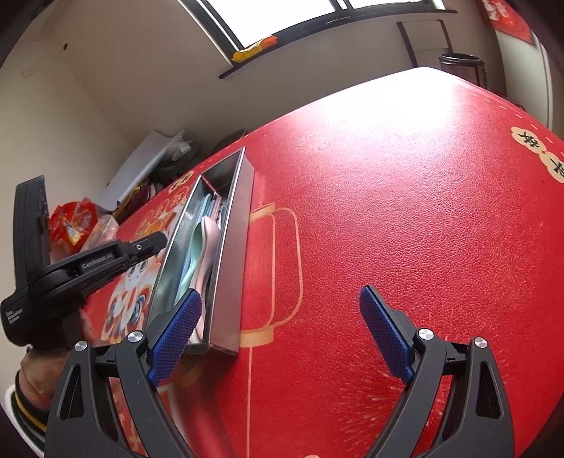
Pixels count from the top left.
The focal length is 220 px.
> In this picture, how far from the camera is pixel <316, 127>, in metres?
0.330
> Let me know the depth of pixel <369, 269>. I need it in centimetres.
14.2
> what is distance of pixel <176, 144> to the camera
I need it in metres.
1.000
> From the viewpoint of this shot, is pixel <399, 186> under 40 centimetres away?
Yes.
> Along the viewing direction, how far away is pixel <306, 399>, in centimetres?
10.5
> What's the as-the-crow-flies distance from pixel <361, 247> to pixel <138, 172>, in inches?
47.2
